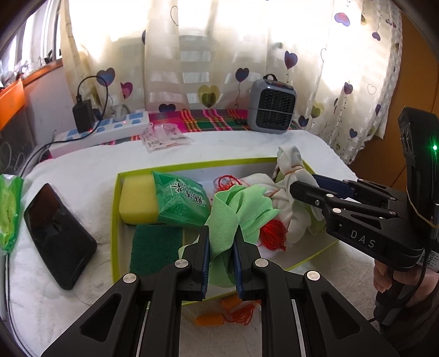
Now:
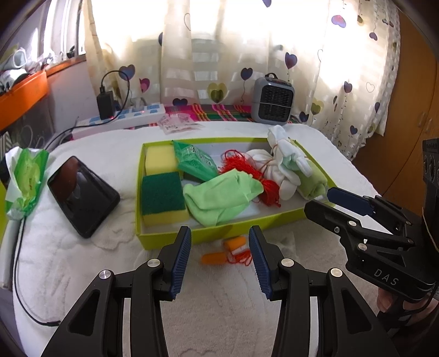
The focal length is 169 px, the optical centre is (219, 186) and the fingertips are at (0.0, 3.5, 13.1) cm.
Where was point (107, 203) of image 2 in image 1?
[86, 246]
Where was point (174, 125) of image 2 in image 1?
[158, 140]
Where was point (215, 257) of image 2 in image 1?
[211, 318]
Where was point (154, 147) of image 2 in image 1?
[131, 179]
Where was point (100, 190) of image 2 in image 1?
[76, 229]
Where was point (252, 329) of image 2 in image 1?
out of view
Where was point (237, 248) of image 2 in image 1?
[234, 306]
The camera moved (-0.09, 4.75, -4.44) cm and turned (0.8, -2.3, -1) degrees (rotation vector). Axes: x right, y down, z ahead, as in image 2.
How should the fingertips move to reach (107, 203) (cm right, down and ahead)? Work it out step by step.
In image 1: (86, 246)
Lens distortion: too large to triangulate
Depth by eye ≈ 17.4 cm
Right of the camera ≈ -13.6 cm
Down from the camera ≈ 2.0 cm
Offset = (right, down, depth) − fingertips = (-13.6, 2.0, 17.4) − (0.0, 3.5, 13.1) = (-13.6, -1.5, 4.3) cm
Would closing now pinch that exact spot? no
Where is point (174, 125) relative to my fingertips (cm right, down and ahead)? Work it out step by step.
In image 1: (158, 140)
Lens distortion: too large to triangulate
Depth by eye ≈ 32.0 cm
Right of the camera ≈ -9.0 cm
Down from the camera ≈ -12.5 cm
Offset = (right, down, depth) − fingertips = (-9.0, -12.5, 32.0) − (0.0, 3.5, 13.1) = (-9.0, -16.0, 18.9) cm
Would closing now pinch that exact spot? no
